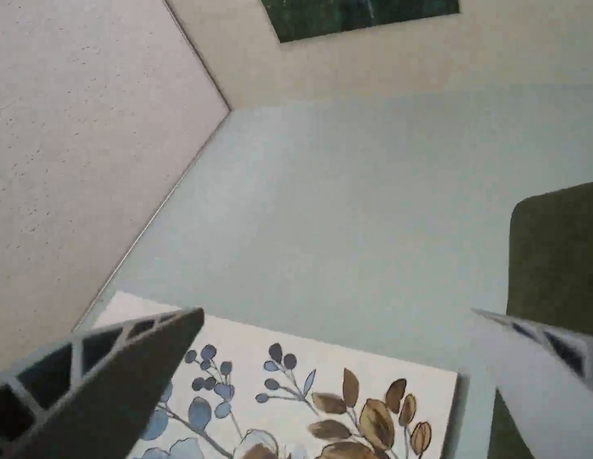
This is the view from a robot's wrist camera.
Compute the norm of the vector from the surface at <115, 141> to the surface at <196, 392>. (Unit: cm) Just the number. 111.2
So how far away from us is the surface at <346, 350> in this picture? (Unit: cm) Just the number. 102.6
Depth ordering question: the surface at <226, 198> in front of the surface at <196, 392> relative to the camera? No.
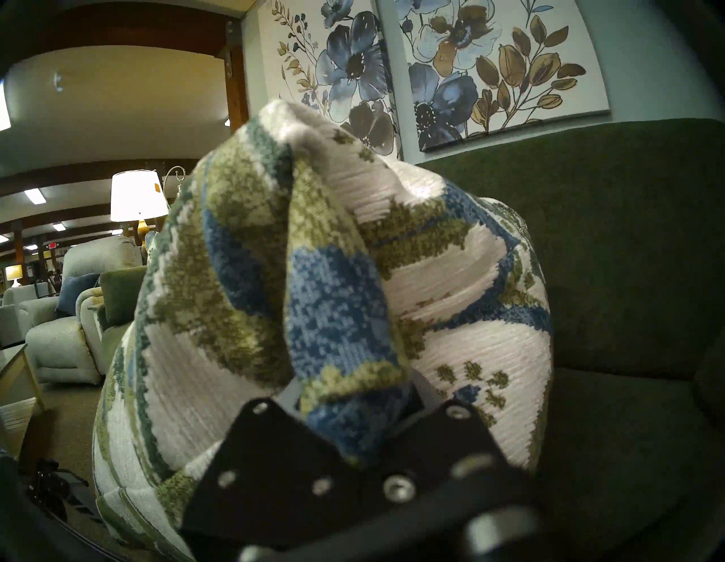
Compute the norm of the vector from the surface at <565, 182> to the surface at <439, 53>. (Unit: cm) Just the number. 73.4
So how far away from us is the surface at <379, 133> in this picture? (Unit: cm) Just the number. 107.7
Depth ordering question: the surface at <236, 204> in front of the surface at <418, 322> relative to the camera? Yes.
